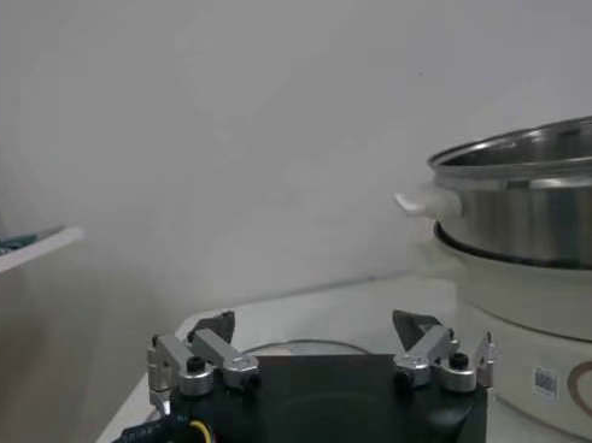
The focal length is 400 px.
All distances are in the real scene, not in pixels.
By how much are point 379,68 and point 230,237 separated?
37.7cm

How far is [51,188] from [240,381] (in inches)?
27.93

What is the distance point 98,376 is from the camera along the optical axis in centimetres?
79.0

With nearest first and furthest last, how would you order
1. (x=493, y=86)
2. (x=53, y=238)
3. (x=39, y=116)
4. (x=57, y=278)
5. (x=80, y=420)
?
(x=53, y=238)
(x=493, y=86)
(x=39, y=116)
(x=57, y=278)
(x=80, y=420)

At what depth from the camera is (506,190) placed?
28.0cm

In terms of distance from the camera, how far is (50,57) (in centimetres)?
66.8

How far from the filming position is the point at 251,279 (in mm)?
722

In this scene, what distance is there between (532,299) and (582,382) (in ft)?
0.21

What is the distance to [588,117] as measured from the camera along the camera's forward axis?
452 millimetres

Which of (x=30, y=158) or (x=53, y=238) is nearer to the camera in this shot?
(x=53, y=238)

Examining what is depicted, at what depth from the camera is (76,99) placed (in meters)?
0.68

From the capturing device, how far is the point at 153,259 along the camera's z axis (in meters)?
0.73

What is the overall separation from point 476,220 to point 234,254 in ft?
1.57

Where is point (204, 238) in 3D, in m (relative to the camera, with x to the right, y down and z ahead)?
(-0.165, 0.032, 0.713)

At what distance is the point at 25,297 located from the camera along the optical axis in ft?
2.52

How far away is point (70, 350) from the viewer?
783mm

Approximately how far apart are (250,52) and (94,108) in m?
0.29

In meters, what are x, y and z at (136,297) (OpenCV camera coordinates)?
(-0.303, 0.145, 0.748)

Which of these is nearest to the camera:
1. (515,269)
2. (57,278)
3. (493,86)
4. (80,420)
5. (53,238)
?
(515,269)

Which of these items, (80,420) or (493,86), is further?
(80,420)

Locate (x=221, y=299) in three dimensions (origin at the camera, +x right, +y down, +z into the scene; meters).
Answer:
(-0.139, 0.144, 0.735)

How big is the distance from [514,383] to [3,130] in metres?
0.85

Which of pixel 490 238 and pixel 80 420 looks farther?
pixel 80 420
